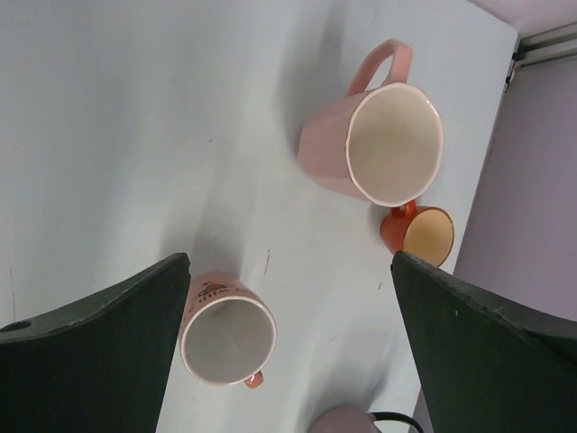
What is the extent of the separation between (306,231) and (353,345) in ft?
0.487

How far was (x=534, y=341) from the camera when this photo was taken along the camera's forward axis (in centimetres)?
6.2

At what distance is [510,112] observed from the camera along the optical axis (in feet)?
1.510

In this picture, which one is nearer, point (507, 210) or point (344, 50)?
point (344, 50)

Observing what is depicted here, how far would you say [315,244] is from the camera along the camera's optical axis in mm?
354

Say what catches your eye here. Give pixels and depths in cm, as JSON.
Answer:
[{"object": "printed pink mug", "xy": [225, 338], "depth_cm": 28.6}, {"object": "small orange mug", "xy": [419, 232], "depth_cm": 33.7}, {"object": "upright large pink mug", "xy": [374, 144], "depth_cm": 31.3}]

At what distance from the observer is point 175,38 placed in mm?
276

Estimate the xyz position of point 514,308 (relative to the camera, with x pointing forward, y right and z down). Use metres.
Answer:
(0.084, 0.053, 0.022)

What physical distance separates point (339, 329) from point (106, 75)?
0.322 m

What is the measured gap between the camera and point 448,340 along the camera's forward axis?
9.6 centimetres

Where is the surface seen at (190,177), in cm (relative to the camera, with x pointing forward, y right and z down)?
(29.9, -8.6, -3.5)

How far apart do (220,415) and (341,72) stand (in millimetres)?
356

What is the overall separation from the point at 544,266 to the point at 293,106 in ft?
1.086

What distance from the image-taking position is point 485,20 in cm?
38.5

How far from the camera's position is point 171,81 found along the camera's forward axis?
28.1 cm

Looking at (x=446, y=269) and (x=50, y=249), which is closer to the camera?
(x=50, y=249)

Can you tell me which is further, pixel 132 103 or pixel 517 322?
pixel 132 103

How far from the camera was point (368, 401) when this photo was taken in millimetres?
419
